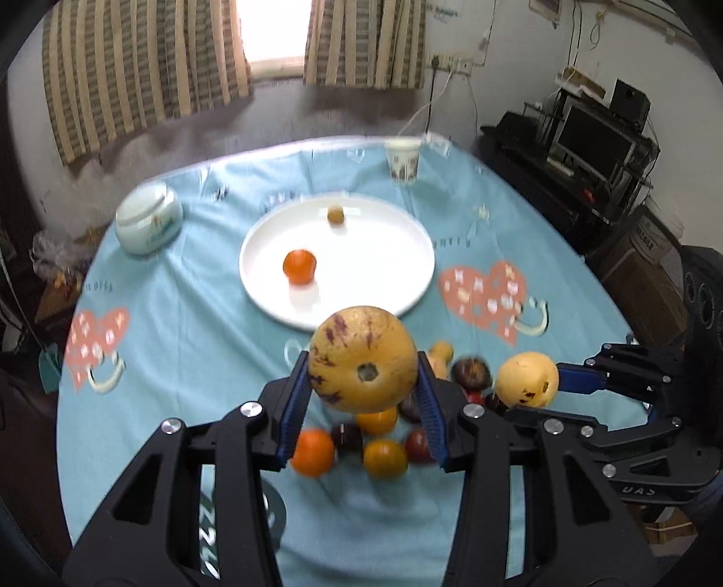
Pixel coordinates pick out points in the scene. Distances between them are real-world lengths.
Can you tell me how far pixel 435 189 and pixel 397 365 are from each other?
488mm

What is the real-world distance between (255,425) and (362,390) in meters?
0.042

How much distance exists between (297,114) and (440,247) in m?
0.896

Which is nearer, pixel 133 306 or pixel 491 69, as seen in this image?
pixel 133 306

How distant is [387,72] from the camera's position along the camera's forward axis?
2.449 ft

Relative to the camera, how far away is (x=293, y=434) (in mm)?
77

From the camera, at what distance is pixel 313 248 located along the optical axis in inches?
15.33

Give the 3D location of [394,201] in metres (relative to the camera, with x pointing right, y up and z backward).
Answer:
(0.059, 0.152, -0.479)

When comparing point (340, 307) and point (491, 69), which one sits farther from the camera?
point (491, 69)

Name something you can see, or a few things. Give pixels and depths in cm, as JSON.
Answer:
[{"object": "orange tangerine", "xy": [299, 267], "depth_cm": 31.7}]

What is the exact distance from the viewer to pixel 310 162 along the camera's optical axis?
553mm

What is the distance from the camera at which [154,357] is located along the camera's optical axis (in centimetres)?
26.0

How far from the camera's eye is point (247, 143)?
95.4 centimetres

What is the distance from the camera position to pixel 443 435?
0.226ft

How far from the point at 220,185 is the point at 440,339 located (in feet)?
1.647

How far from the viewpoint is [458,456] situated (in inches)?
2.40

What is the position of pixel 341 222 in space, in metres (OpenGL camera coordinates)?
(-0.030, 0.099, -0.426)

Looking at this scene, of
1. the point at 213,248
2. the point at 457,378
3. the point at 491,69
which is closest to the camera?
the point at 457,378
